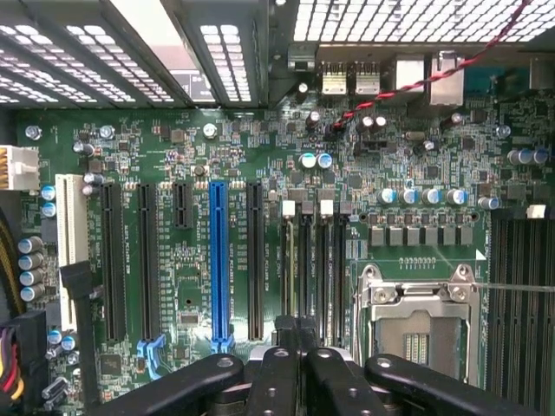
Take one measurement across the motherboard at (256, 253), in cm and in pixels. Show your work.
Real span ≈ 26.8 cm
Endpoints: (40, 262), (494, 244)
Span in the image = √((494 - 40)² + (262 - 244)²) = 454 px
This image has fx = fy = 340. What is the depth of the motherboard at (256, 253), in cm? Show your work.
Distance from the camera = focal length × real span / span in the image = 340 × 26.8 / 454 = 20.1 cm
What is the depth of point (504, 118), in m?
0.199
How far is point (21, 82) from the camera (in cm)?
14.9
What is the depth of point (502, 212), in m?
0.192
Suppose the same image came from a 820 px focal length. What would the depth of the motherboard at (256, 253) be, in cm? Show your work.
Distance from the camera = focal length × real span / span in the image = 820 × 26.8 / 454 = 48.4 cm
